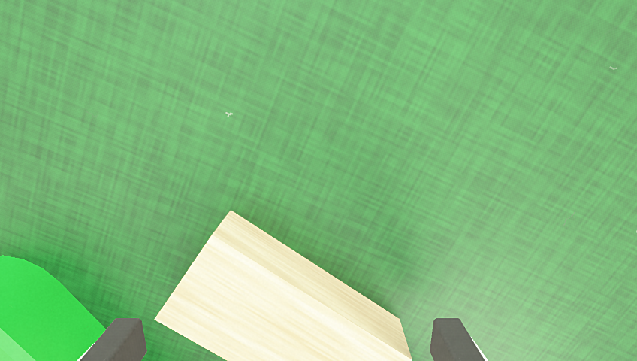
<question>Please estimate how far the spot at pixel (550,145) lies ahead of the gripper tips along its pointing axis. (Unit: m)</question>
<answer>0.017 m</answer>
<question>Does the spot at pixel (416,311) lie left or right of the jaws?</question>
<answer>right</answer>
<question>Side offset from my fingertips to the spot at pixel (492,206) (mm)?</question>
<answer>right 77 mm</answer>
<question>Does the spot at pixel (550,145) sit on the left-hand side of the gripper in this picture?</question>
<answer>nope</answer>
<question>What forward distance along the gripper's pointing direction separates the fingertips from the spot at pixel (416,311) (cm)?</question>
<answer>1.8 cm</answer>
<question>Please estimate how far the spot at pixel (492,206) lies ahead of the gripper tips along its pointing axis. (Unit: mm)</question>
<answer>17 mm</answer>
